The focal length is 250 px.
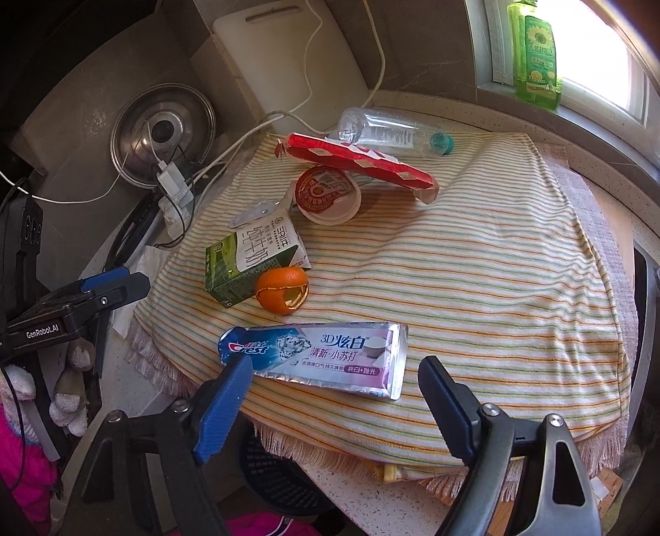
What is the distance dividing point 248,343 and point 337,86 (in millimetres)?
566

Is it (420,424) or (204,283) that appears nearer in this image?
(420,424)

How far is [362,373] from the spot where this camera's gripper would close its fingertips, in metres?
0.050

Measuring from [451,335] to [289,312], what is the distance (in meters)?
0.140

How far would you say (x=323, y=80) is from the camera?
1.392ft

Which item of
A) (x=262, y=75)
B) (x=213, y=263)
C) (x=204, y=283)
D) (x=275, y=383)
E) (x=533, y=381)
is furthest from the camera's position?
(x=262, y=75)

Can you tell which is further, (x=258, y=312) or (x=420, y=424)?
(x=258, y=312)

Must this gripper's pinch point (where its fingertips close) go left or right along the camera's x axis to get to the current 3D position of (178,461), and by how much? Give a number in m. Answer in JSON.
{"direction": "left", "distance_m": 0.042}

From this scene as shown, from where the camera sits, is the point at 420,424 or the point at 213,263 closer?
the point at 420,424

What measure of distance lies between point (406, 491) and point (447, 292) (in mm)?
167

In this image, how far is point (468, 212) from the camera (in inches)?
9.30

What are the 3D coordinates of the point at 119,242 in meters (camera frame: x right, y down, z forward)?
(-0.582, -0.119, 0.503)

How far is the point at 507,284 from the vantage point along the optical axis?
179mm

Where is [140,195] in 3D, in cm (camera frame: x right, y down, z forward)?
(-54.9, -25.9, 53.7)

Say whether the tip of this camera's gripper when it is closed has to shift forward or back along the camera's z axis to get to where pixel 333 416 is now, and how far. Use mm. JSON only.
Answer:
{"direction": "forward", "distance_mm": 40}

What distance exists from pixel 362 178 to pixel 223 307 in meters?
0.251

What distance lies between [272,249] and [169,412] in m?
0.190

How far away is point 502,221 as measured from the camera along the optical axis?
216 mm

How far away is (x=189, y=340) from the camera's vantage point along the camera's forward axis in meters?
0.256

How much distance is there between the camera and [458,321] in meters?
0.177

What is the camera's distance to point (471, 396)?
0.246 feet

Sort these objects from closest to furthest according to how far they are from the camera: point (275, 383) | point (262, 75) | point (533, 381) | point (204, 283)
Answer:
1. point (533, 381)
2. point (275, 383)
3. point (204, 283)
4. point (262, 75)

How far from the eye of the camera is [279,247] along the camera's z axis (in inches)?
9.33

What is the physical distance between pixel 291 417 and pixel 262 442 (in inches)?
2.16

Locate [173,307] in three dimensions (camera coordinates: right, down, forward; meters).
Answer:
(-0.217, 0.029, 0.295)

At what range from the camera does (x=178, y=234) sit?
0.401 metres

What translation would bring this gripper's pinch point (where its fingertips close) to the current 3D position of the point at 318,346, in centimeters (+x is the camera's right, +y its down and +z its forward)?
(-1.2, 0.9, 6.0)
